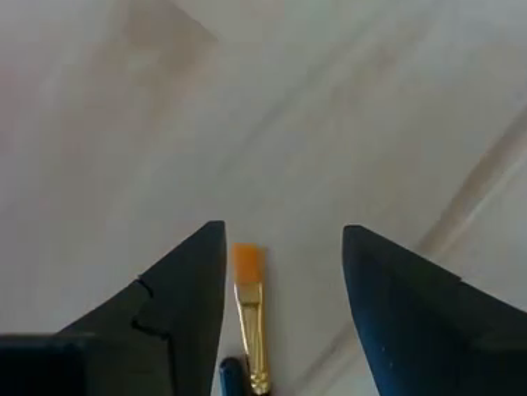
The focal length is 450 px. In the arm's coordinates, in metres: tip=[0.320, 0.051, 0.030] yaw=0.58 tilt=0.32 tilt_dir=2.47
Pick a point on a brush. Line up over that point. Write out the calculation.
Brush: pixel (247, 251)
Going straight down, the gripper lands at: (286, 224)
Error right in the image ≈ -0.012 m
Error up in the image ≈ -0.009 m
Image right, in the arm's axes = (cos(yaw), sin(yaw)) = (cos(0.58), sin(0.58)) = (0.836, 0.548)
Image up, in the arm's axes = (-sin(yaw), cos(yaw)) = (-0.548, 0.836)
Move = error right * image right + error up * image up = -0.012 * (0.836, 0.548) + (-0.009) * (-0.548, 0.836) = (-0.005, -0.014) m
New position = tip + move = (0.320, 0.051) + (-0.005, -0.014) = (0.315, 0.037) m
Length of the move = sqrt((-0.005)^2 + (-0.014)^2) = 0.015 m
Lined up before the move (within 0.02 m)? 0.015 < 0.02, so yes
